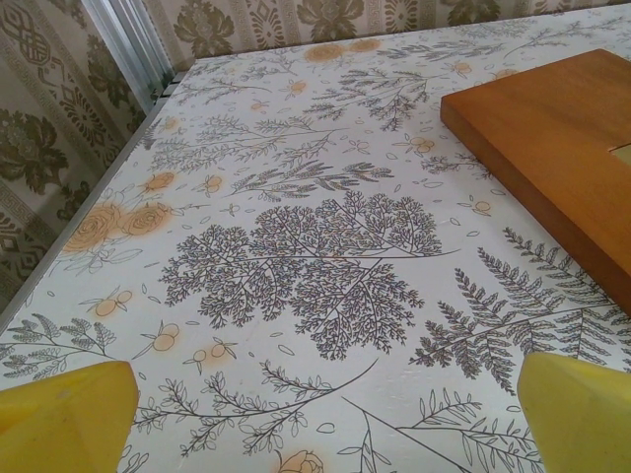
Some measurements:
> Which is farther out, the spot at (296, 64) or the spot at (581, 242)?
The spot at (296, 64).
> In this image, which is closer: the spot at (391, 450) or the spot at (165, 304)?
The spot at (391, 450).
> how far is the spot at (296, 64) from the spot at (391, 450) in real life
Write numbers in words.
Thirty-five centimetres.
